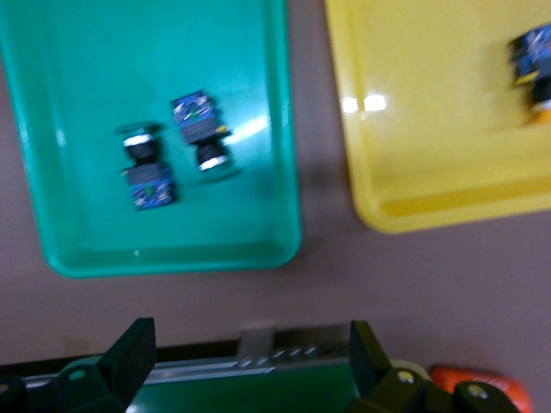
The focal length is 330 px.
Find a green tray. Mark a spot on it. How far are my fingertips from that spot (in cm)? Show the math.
Where the fingertips would meet: pixel (255, 329), depth ≈ 16.4 cm
Green tray: pixel (96, 66), depth ≈ 31.3 cm
Ahead = object depth − fingertip depth = 31.3 − 16.4 = 14.9 cm
Right of the fingertips ≈ -16.1 cm
Down from the fingertips ≈ -19.4 cm
Total distance = √(ahead² + right² + down²) = √(14.9² + (-16.1)² + (-19.4)²) = 29.3 cm
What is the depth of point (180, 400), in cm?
29.9
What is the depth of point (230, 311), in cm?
35.5
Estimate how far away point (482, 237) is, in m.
0.330
